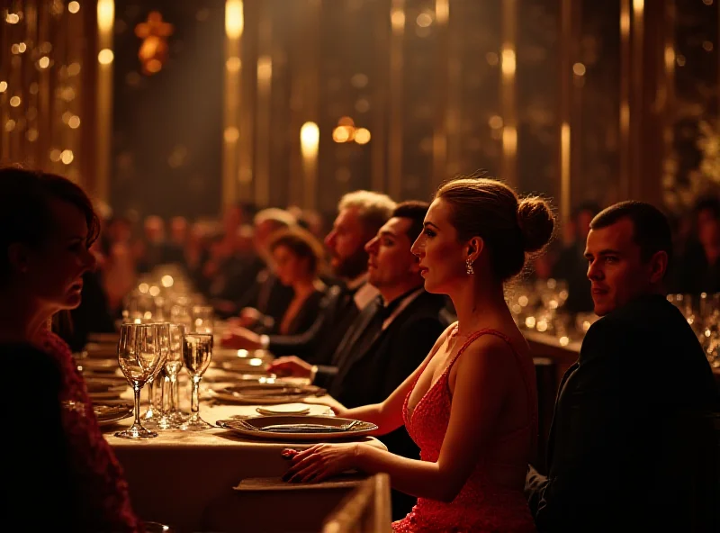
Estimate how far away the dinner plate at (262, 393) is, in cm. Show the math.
Opposite edges: (214, 394), (325, 392)
Physical size ~ 33.5 cm
Apparent size = sqrt((325 - 214)**2 + (394 - 392)**2) = 111 px
Focal length ~ 990 px
Depth = focal length * physical size / apparent size = 990 * 33.5 / 111 = 298.8 cm
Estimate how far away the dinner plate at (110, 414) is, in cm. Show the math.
Opposite edges: (93, 412), (132, 412)
Physical size ~ 9.5 cm
Apparent size = 132 - 93 = 39 px
Depth = focal length * physical size / apparent size = 990 * 9.5 / 39 = 241.2 cm
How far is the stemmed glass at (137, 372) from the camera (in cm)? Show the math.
Opposite edges: (140, 323), (136, 439)
Physical size ~ 26.3 cm
Apparent size = sqrt((140 - 136)**2 + (439 - 323)**2) = 116 px
Depth = focal length * physical size / apparent size = 990 * 26.3 / 116 = 224.5 cm
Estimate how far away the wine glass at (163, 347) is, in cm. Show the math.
Opposite edges: (160, 322), (152, 427)
Physical size ~ 26.4 cm
Apparent size = sqrt((160 - 152)**2 + (427 - 322)**2) = 105 px
Depth = focal length * physical size / apparent size = 990 * 26.4 / 105 = 248.9 cm
